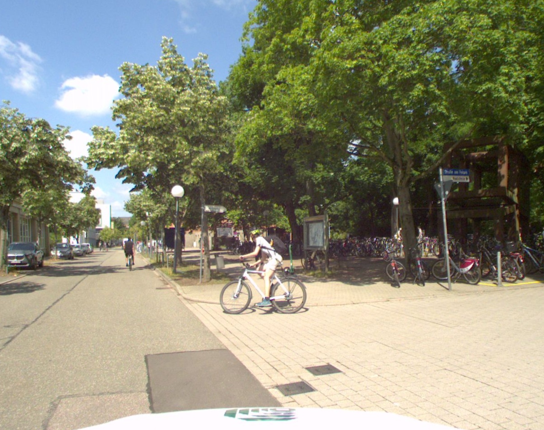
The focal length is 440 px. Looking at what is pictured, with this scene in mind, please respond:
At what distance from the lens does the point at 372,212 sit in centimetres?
4577

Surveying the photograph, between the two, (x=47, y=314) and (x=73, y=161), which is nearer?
(x=47, y=314)

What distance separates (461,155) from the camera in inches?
726

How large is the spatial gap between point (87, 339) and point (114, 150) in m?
15.6

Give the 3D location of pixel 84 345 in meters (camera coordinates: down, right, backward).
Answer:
(1.89, -2.76, -6.22)

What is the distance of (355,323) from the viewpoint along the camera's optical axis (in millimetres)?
7454

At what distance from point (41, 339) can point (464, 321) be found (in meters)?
6.79

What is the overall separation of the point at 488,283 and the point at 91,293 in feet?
36.6

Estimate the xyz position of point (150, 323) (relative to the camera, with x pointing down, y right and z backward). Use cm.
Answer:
(200, -227, -795)

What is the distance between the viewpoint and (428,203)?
45.8 metres

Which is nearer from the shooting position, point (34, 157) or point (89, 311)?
point (89, 311)

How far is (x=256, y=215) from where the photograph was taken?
51.3 m

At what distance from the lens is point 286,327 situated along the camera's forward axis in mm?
7489

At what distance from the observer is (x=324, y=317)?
8.04 m

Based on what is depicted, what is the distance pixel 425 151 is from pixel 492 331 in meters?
33.8

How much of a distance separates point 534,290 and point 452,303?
263cm

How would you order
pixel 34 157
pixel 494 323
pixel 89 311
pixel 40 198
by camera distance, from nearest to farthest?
pixel 494 323, pixel 89 311, pixel 34 157, pixel 40 198

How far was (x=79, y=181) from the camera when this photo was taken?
21593 millimetres

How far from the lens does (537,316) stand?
7.39 meters

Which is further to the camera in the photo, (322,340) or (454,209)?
(454,209)

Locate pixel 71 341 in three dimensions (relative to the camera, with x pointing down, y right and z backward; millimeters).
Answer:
(1901, -3058, -6445)

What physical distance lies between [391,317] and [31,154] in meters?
15.9

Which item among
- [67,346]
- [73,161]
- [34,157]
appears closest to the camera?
[67,346]
